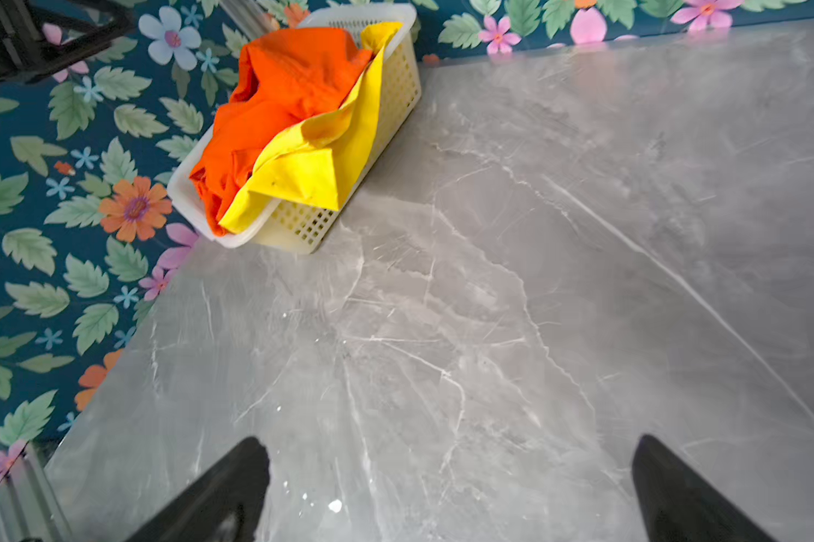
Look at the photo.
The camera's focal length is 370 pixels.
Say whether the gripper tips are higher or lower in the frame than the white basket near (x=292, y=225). Lower.
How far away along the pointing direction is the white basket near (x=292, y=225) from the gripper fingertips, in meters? 0.332 meters.
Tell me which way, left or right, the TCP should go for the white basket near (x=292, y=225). Left.
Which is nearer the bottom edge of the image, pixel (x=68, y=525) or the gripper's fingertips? Pixel (x=68, y=525).
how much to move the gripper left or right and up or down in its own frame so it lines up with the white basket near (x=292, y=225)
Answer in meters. 0.175 meters to the left; 0.085 meters down.
